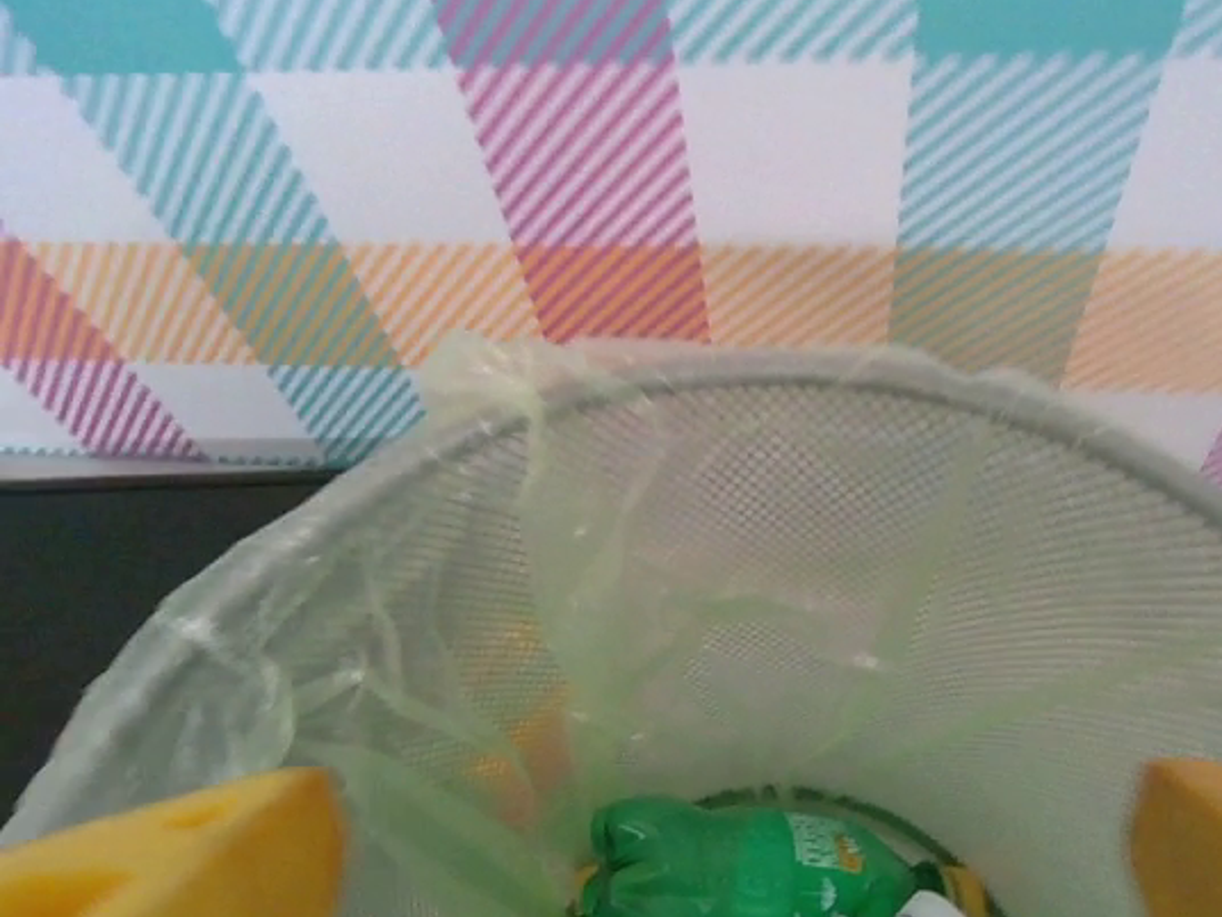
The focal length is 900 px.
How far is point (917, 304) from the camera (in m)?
0.417
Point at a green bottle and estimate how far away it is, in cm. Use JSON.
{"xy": [742, 886], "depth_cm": 33.0}
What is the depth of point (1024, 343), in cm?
42.8
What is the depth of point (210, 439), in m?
0.574
